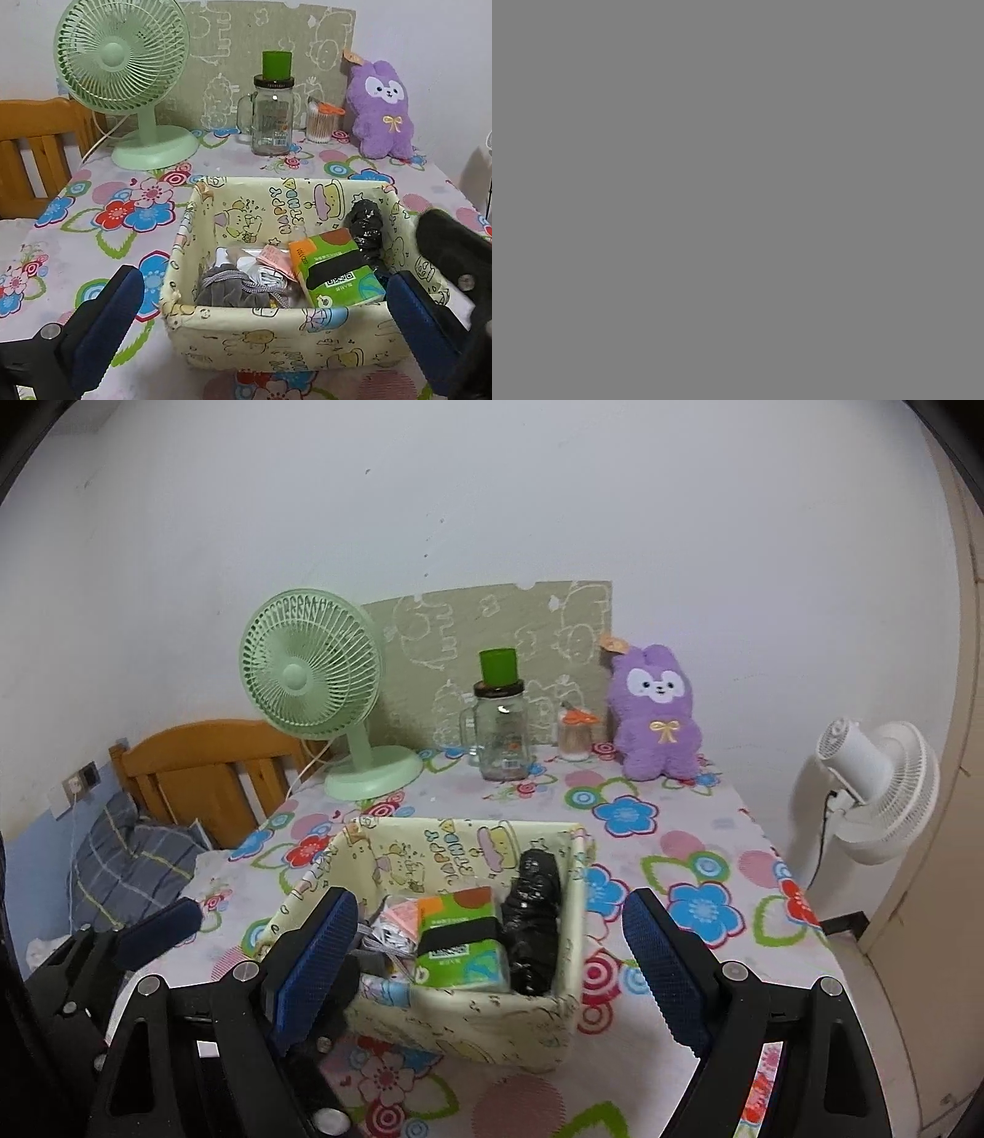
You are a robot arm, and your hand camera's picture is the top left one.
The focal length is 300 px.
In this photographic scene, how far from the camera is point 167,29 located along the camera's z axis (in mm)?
358

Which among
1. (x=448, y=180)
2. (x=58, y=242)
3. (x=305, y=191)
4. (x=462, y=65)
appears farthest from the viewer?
(x=462, y=65)

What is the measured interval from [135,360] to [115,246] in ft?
0.516

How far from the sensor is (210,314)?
164 mm

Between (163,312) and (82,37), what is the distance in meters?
0.385

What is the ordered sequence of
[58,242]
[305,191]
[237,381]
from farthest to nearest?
[58,242] > [305,191] > [237,381]

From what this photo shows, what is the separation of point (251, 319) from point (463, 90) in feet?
2.627

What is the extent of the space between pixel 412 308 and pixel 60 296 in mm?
330

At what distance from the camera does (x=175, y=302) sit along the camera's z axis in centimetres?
17.2

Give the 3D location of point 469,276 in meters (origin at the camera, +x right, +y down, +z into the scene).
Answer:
(0.062, 0.023, 0.065)

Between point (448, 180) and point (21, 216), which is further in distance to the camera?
point (21, 216)

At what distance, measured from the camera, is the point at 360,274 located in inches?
8.17

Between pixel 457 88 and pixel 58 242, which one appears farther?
pixel 457 88

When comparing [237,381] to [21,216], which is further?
[21,216]

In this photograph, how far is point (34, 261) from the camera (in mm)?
310

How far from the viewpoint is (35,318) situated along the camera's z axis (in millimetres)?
245

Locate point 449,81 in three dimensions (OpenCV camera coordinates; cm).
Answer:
(51.4, -29.6, 59.1)

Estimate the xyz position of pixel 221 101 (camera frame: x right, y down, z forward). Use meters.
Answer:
(-0.056, -0.213, 0.627)

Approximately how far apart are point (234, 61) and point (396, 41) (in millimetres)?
371

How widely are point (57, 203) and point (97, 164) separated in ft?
0.425

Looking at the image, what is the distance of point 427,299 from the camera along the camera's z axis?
0.271 ft

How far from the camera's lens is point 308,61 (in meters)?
0.580

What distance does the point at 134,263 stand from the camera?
1.068 ft
